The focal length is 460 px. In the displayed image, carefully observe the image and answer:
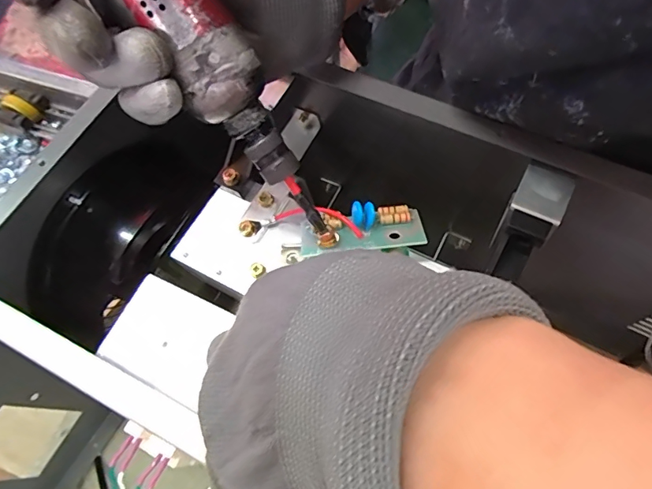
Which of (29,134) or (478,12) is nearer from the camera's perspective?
(478,12)

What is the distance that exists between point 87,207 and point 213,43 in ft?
0.565

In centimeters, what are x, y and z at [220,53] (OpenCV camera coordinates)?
(-4.2, -7.7, 18.3)

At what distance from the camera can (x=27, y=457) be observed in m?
0.528

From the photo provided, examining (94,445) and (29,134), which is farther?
(29,134)

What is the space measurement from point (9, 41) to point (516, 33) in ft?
2.609

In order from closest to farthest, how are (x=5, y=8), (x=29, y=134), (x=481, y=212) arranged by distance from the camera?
1. (x=481, y=212)
2. (x=29, y=134)
3. (x=5, y=8)

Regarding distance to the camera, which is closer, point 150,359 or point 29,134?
point 150,359

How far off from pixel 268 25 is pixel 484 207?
243 millimetres

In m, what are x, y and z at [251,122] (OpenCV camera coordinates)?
(-0.033, -0.055, 0.204)

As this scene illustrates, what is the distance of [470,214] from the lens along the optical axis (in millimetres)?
379

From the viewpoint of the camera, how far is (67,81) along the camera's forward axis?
2.079ft

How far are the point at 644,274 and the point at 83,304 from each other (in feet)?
1.264

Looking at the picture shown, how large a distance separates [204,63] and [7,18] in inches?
29.30

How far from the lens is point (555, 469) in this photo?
7.6 cm

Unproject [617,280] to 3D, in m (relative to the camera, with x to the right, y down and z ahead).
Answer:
(0.218, 0.026, 0.326)

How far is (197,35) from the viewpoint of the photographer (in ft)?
0.586

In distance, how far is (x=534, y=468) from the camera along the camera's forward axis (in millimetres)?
78

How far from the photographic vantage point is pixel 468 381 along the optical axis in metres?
0.085

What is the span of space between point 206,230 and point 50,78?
0.511 meters

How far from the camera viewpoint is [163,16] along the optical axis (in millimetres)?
174

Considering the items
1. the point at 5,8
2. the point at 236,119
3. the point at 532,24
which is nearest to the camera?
the point at 532,24

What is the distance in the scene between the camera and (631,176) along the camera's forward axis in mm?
218
